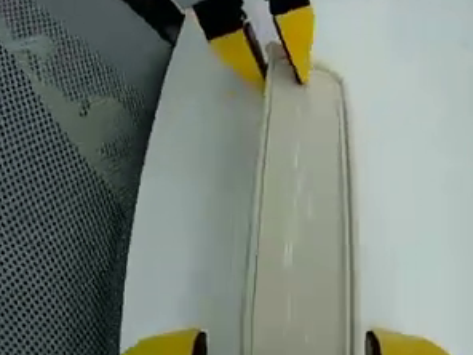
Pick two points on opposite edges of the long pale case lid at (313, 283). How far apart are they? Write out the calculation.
Physical size ≈ 4.4 cm
Edges: (248, 282), (352, 285)
Size in the image = √((352 − 248)² + (285 − 282)²) = 104 px
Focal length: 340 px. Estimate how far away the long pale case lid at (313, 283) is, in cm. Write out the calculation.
Distance from the camera = focal length × physical size / size in the image = 340 × 4.4 / 104 = 14.4 cm
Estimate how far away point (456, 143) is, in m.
0.184
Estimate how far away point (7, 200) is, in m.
0.135
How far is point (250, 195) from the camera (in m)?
0.186
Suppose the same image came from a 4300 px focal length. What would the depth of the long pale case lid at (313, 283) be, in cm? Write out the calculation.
Distance from the camera = focal length × physical size / size in the image = 4300 × 4.4 / 104 = 181.9 cm
